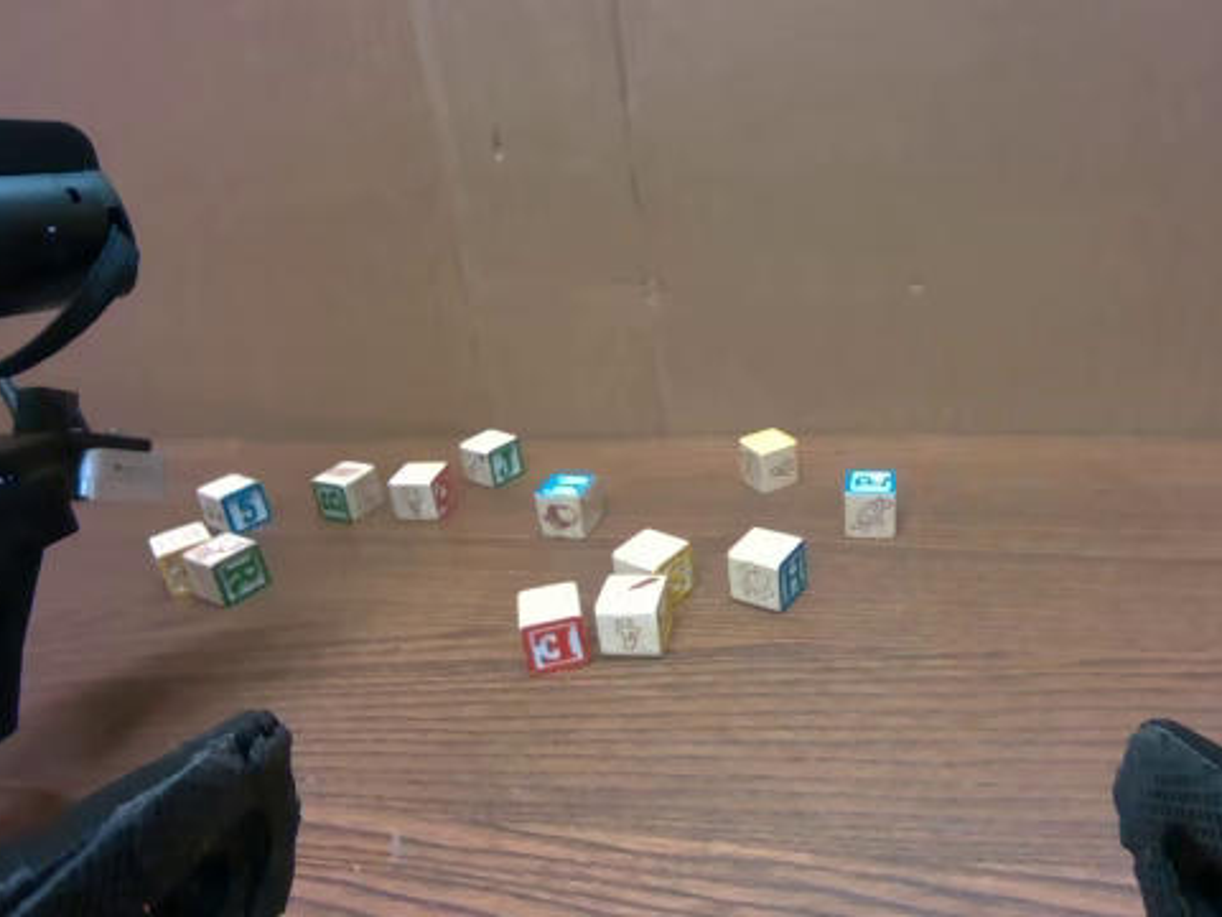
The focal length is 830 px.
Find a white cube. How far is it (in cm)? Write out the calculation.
Position in the image: (635, 612)
Opposite edges: (633, 576), (633, 655)
Size in pixels = 655 - 576 = 79 px
True size ≈ 3.8 cm
Depth = focal length · true size / size in pixels = 830 · 3.8 / 79 = 39.9 cm
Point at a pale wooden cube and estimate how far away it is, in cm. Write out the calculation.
Position in the image: (770, 551)
Opposite edges: (729, 569), (805, 569)
Size in pixels = 805 - 729 = 76 px
True size ≈ 4.1 cm
Depth = focal length · true size / size in pixels = 830 · 4.1 / 76 = 44.8 cm
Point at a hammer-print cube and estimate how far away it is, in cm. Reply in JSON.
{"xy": [232, 497], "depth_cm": 54.1}
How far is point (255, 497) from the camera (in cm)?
55.9
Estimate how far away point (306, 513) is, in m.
0.582
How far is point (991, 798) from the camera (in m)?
0.315
